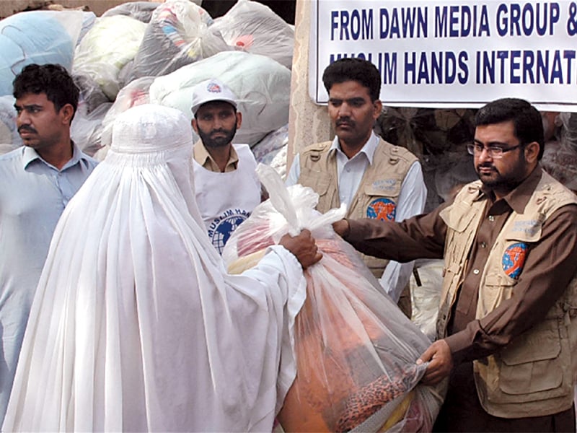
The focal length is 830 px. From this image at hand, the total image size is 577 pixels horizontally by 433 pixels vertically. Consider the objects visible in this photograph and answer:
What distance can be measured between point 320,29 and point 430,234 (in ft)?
5.79

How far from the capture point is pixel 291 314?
2396 mm

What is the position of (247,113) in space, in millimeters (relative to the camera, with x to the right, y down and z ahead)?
(-256, -636, 5121)

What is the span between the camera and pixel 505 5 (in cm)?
383

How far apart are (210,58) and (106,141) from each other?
2559mm

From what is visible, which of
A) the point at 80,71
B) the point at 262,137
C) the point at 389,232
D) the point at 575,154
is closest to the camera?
the point at 389,232

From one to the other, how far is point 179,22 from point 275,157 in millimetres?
1527

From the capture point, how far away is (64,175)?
128 inches

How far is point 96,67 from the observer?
20.4 ft

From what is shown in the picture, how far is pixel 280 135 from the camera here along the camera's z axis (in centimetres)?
516

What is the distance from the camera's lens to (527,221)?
249cm

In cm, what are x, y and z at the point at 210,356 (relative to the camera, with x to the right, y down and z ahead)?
(-21, 38, 222)

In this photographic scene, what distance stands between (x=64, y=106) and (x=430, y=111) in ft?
6.97

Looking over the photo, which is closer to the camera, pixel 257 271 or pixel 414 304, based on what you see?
pixel 257 271

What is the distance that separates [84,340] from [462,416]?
1.27 metres

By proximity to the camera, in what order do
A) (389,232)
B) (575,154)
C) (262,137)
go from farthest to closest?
(262,137)
(575,154)
(389,232)

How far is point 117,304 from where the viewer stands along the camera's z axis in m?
2.15

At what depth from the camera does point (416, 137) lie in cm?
473

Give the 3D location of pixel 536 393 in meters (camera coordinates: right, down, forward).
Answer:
(0.75, 0.54, 2.52)

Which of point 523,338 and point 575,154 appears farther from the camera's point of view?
point 575,154

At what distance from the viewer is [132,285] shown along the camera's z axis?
2.16m

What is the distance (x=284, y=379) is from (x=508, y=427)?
2.47ft

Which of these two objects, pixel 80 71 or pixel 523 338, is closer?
pixel 523 338
